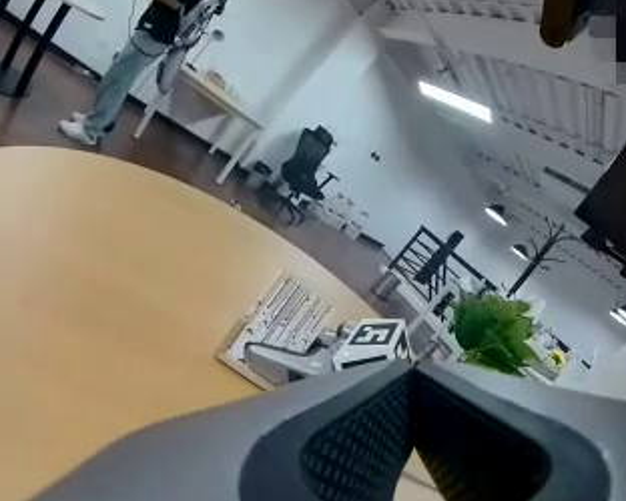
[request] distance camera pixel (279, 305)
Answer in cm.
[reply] roughly 42.0cm
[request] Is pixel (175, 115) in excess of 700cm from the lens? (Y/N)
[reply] N
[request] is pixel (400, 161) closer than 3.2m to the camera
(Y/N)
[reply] N
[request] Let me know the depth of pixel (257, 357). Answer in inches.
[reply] roughly 15.5in
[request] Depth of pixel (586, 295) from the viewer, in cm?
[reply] roughly 317.7cm
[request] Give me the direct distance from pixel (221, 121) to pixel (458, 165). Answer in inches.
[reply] roughly 152.7in
